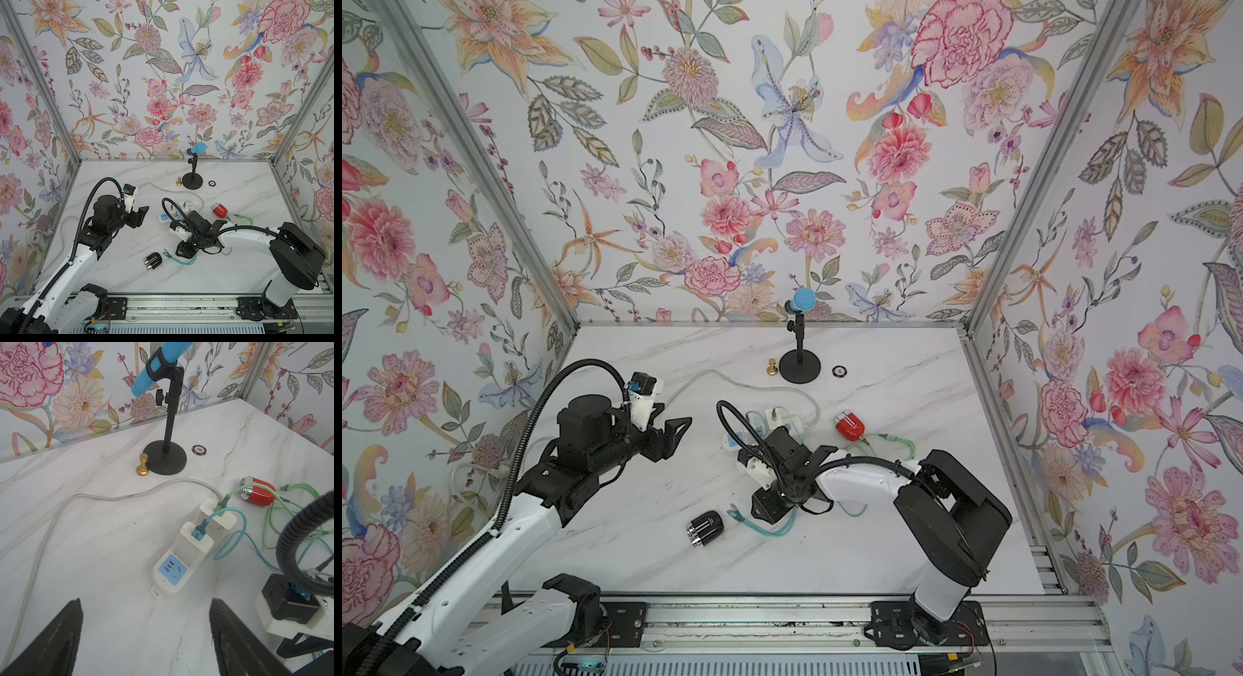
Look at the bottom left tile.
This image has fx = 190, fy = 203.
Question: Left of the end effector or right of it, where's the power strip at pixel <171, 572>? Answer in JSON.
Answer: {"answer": "right"}

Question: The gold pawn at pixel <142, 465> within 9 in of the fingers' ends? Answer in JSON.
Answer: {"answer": false}

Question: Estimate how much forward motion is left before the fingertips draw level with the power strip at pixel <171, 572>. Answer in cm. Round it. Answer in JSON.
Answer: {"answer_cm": 15}

